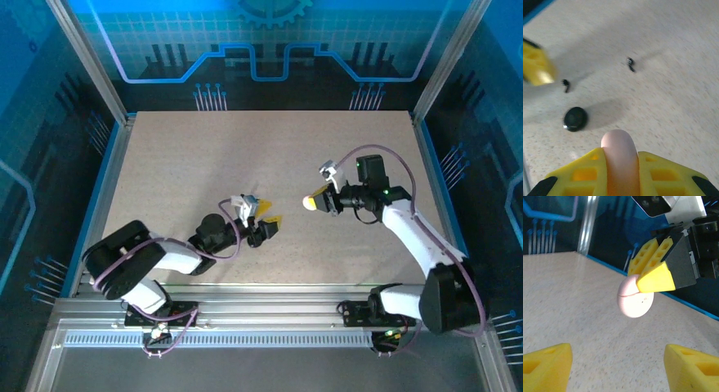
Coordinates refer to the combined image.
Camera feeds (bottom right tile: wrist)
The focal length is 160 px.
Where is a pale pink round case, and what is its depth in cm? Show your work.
Location: (635, 300)
Opposite edges: (621, 282), (646, 312)
Apparent size = sqrt((646 - 621)**2 + (312 - 282)**2) = 39 px
True size ~ 4.6 cm
Distance = focal length * true size / apparent size = 160 * 4.6 / 39 = 18.9 cm
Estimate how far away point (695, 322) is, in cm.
49.4
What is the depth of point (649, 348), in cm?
33.8
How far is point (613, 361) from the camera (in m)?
0.285
